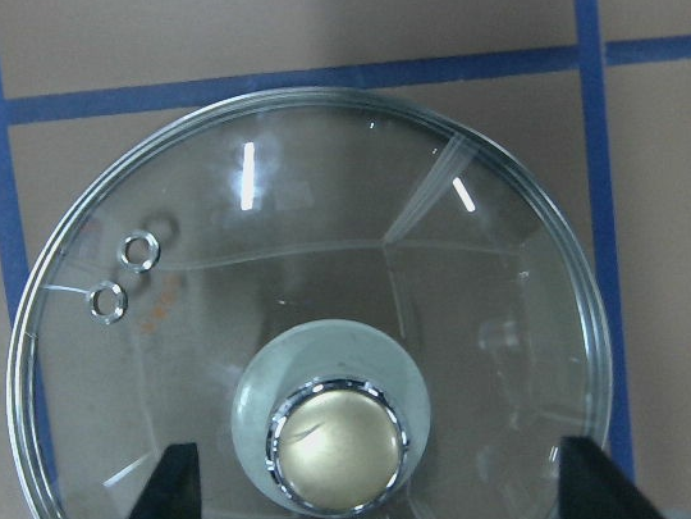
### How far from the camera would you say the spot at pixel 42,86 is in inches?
8.6 inches

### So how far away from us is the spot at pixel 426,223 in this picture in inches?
9.4 inches

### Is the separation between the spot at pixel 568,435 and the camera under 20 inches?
yep

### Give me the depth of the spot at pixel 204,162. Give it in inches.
8.9 inches

